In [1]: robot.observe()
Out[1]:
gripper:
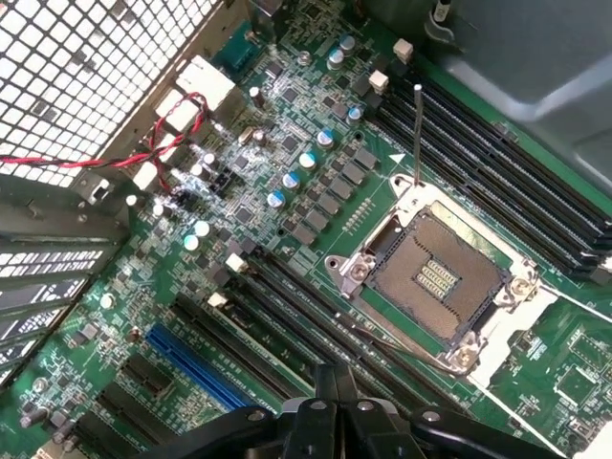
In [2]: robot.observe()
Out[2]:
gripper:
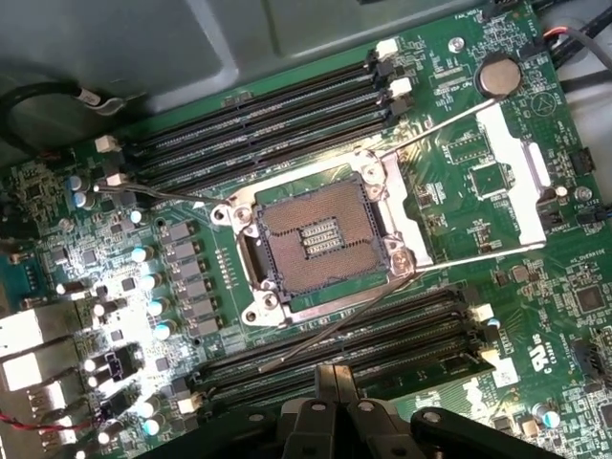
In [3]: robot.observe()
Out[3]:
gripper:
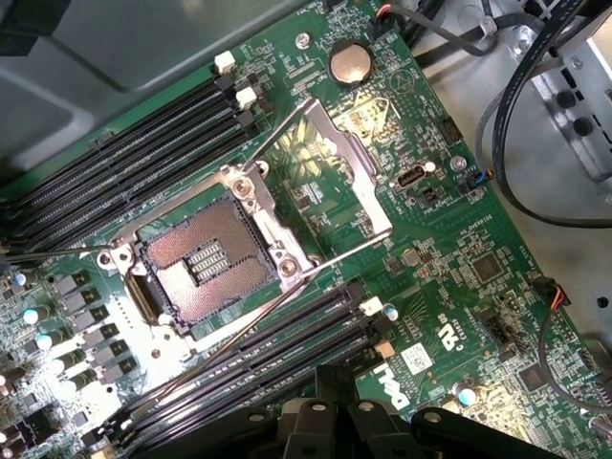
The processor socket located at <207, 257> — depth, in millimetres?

194 millimeters.

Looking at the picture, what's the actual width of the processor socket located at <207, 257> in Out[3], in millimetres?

60 millimeters.

